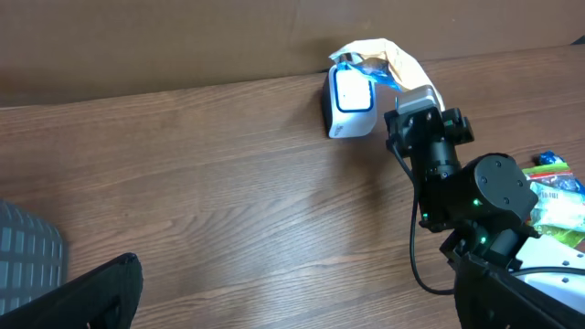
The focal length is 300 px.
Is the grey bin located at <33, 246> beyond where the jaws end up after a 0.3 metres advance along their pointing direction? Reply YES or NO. NO
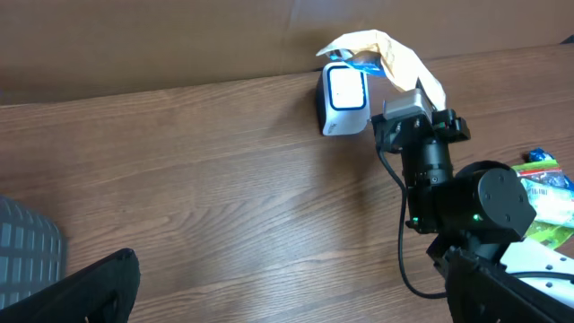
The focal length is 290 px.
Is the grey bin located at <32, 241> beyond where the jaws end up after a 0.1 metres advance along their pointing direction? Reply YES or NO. YES
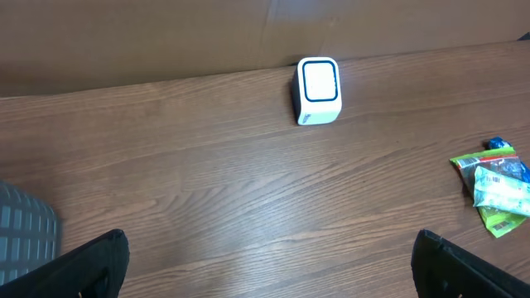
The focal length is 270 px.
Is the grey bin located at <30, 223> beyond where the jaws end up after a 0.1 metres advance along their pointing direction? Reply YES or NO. YES
